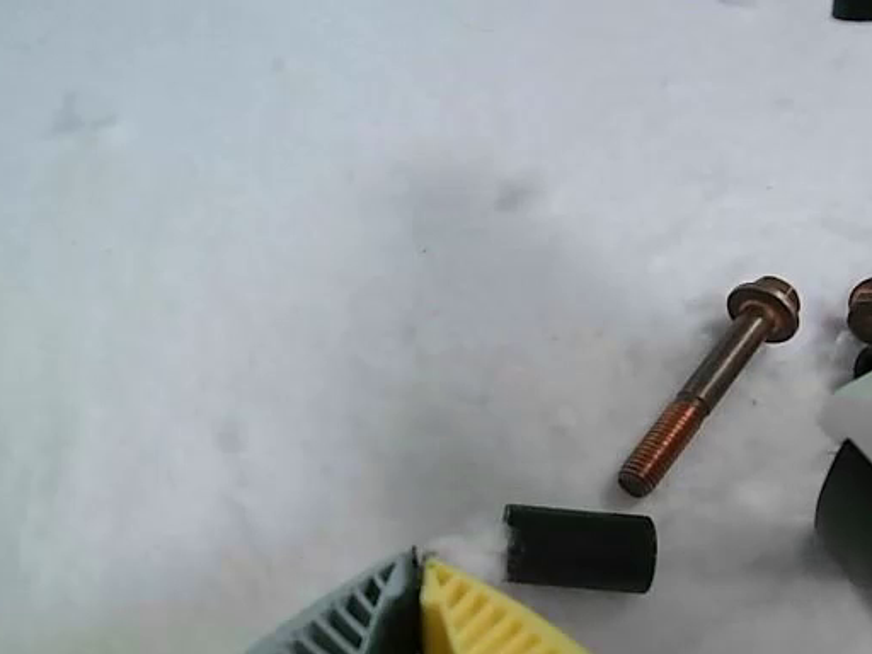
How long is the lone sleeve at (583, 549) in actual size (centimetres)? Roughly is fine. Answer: 3 cm
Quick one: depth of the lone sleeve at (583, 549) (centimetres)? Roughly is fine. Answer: 17 cm
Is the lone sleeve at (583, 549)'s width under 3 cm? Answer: yes
